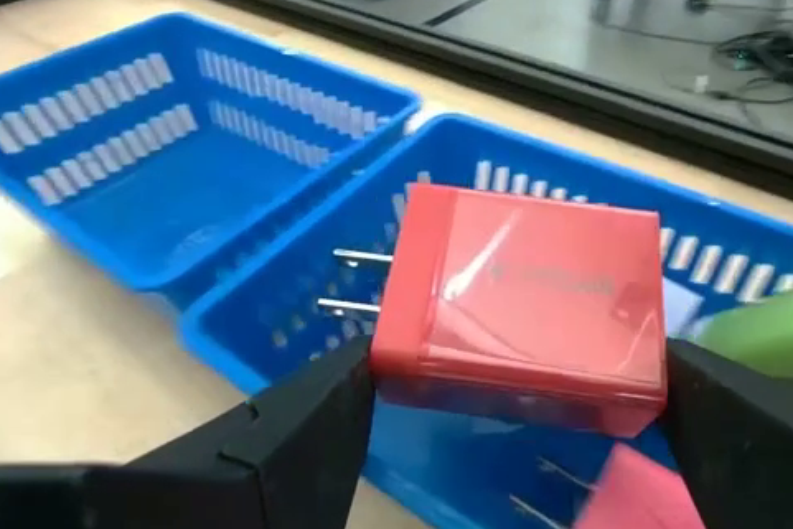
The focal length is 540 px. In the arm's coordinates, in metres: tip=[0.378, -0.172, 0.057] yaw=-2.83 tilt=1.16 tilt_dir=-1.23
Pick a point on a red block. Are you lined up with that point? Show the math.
Red block: at (525, 302)
Going straight down, the gripper lands at: (510, 355)
Offset right in the image ≈ 0.003 m
Offset up in the image ≈ 0.000 m
Image right, in the arm's axes = (cos(yaw), sin(yaw)) = (cos(-2.83), sin(-2.83)) = (-0.952, -0.307)
Image up, in the arm's axes = (-sin(yaw), cos(yaw)) = (0.307, -0.952)
Move = offset right · image right + offset up · image up = 0.003 · (-0.952, -0.307) + 0.000 · (0.307, -0.952) = (-0.003, -0.001) m
Goal = tip + move = (0.378, -0.172) + (-0.003, -0.001) = (0.375, -0.173) m
Distance to move = √((-0.003)² + (-0.001)²) = 0.003 m
Lined up (within 0.02 m)? 0.003 < 0.02, so yes
